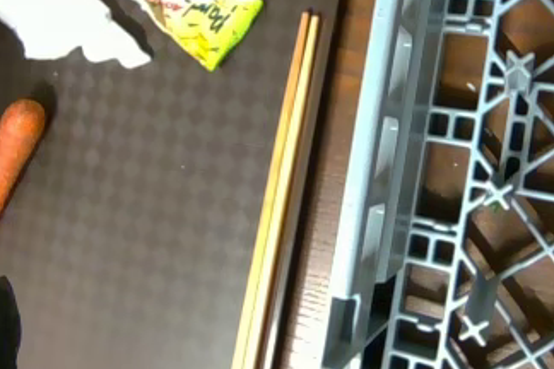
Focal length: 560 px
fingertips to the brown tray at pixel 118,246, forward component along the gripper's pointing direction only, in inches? 9.4 in.
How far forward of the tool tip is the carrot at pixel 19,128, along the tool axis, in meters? Looks like 0.279 m.
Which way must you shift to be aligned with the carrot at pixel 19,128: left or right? Should be left.
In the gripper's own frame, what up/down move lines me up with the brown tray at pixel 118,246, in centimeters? It's 16.8 cm down in the gripper's frame.
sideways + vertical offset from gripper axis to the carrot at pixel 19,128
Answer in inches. Move 8.2 in to the left and 3.9 in down.
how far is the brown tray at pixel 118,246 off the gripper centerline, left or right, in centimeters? Should be 13.5 cm to the left.
